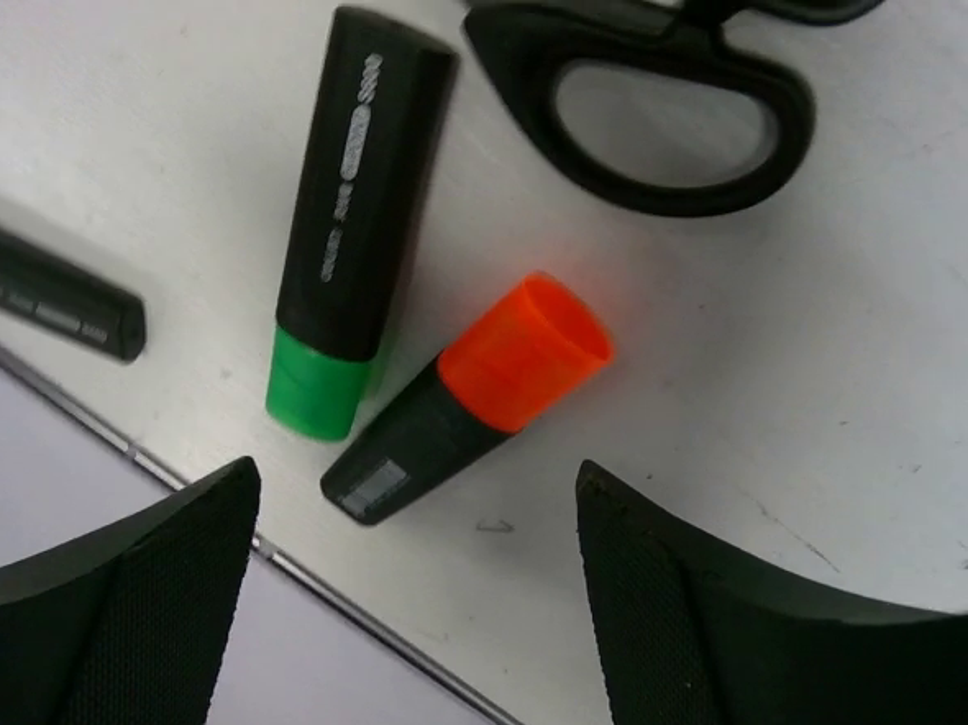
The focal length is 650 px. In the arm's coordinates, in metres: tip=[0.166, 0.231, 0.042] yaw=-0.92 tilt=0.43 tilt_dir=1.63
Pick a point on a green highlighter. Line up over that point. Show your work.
Green highlighter: at (386, 72)
Going straight down, the gripper lands at: (443, 431)
Error right in the image ≈ -0.012 m
Error up in the image ≈ 0.081 m
Image right, in the arm's axes = (cos(yaw), sin(yaw)) = (cos(-0.92), sin(-0.92)) = (0.606, -0.796)
Image up, in the arm's axes = (-sin(yaw), cos(yaw)) = (0.796, 0.606)
Move = error right × image right + error up × image up = -0.012 × (0.606, -0.796) + 0.081 × (0.796, 0.606) = (0.057, 0.059) m
New position = tip + move = (0.166, 0.231) + (0.057, 0.059) = (0.223, 0.290) m
Length of the move = √(0.057² + 0.059²) = 0.082 m
Lined up before the move (within 0.02 m)? 0.082 ≥ 0.02, so no
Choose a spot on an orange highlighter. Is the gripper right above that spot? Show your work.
Orange highlighter: at (538, 343)
Going straight down, the gripper lands at: (443, 431)
Error right in the image ≈ 0.021 m
Error up in the image ≈ 0.031 m
Image right, in the arm's axes = (cos(yaw), sin(yaw)) = (cos(-0.92), sin(-0.92)) = (0.606, -0.796)
Image up, in the arm's axes = (-sin(yaw), cos(yaw)) = (0.796, 0.606)
Move = error right × image right + error up × image up = 0.021 × (0.606, -0.796) + 0.031 × (0.796, 0.606) = (0.037, 0.002) m
New position = tip + move = (0.166, 0.231) + (0.037, 0.002) = (0.203, 0.233) m
Length of the move = √(0.037² + 0.002²) = 0.037 m
Lined up (within 0.02 m)? 0.037 ≥ 0.02, so no
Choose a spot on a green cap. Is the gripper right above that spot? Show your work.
Green cap: at (317, 389)
Going straight down, the gripper lands at: (443, 431)
Error right in the image ≈ -0.034 m
Error up in the image ≈ 0.005 m
Image right, in the arm's axes = (cos(yaw), sin(yaw)) = (cos(-0.92), sin(-0.92)) = (0.606, -0.796)
Image up, in the arm's axes = (-sin(yaw), cos(yaw)) = (0.796, 0.606)
Move = error right × image right + error up × image up = -0.034 × (0.606, -0.796) + 0.005 × (0.796, 0.606) = (-0.017, 0.030) m
New position = tip + move = (0.166, 0.231) + (-0.017, 0.030) = (0.149, 0.261) m
Length of the move = √((-0.017)² + 0.030²) = 0.034 m
Lined up (within 0.02 m)? 0.034 ≥ 0.02, so no
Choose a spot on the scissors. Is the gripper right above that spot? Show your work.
Scissors: at (529, 45)
Going straight down, the gripper lands at: (443, 431)
Error right in the image ≈ 0.013 m
Error up in the image ≈ 0.087 m
Image right, in the arm's axes = (cos(yaw), sin(yaw)) = (cos(-0.92), sin(-0.92)) = (0.606, -0.796)
Image up, in the arm's axes = (-sin(yaw), cos(yaw)) = (0.796, 0.606)
Move = error right × image right + error up × image up = 0.013 × (0.606, -0.796) + 0.087 × (0.796, 0.606) = (0.077, 0.042) m
New position = tip + move = (0.166, 0.231) + (0.077, 0.042) = (0.243, 0.273) m
Length of the move = √(0.077² + 0.042²) = 0.088 m
Lined up (within 0.02 m)? 0.088 ≥ 0.02, so no
